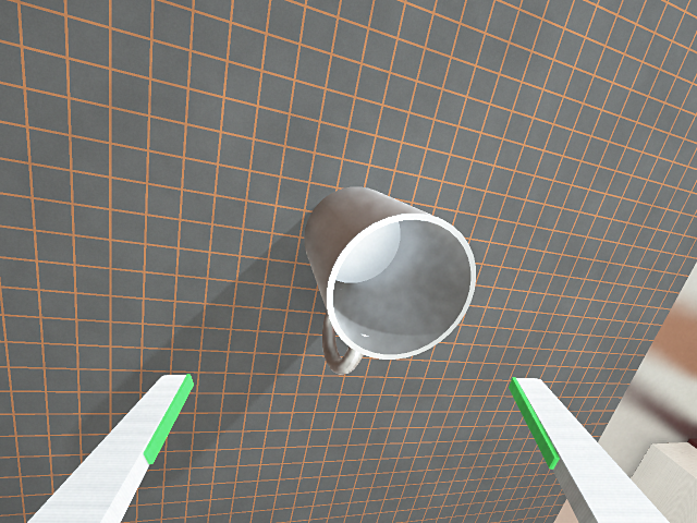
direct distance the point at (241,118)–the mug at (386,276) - 0.153 metres
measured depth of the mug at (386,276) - 0.261 metres
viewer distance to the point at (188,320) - 0.251 metres
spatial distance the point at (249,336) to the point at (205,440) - 0.112 metres
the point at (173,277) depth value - 0.237 metres
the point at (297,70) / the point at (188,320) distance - 0.196 metres
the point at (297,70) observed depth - 0.212 metres
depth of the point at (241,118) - 0.213 metres
